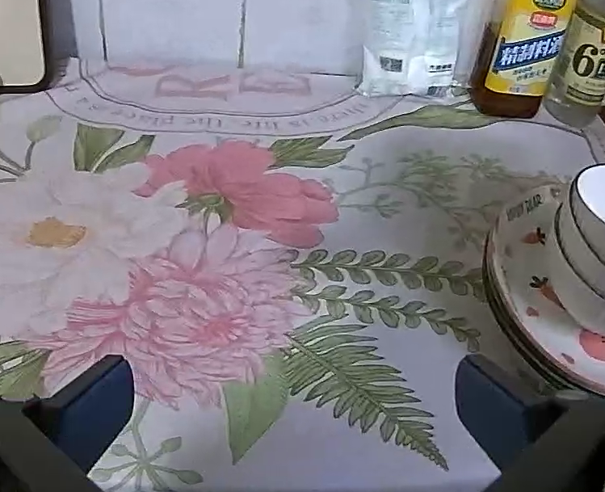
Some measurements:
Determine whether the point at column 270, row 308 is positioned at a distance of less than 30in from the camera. yes
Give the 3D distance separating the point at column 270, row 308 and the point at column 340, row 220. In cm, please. about 10.7cm
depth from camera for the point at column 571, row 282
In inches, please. about 14.4in
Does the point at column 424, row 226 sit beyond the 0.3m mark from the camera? yes
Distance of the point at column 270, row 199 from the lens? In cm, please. about 50.3cm
